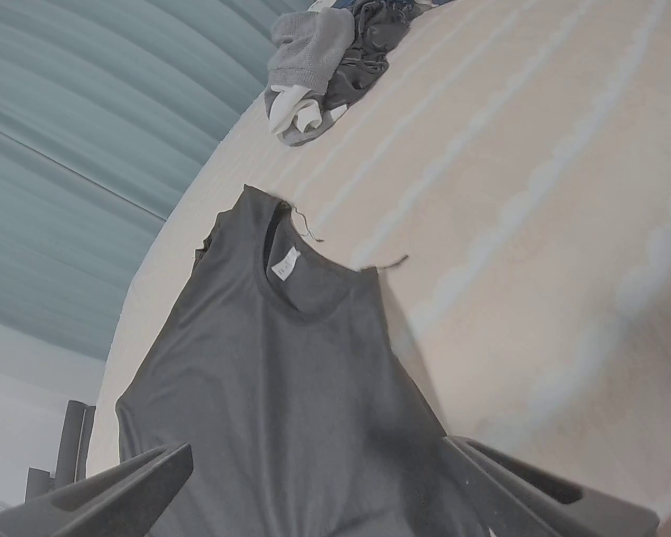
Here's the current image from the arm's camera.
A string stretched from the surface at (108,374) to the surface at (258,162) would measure 101 centimetres.
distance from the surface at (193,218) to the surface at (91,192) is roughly 118 centimetres
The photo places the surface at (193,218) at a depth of 73 centimetres.
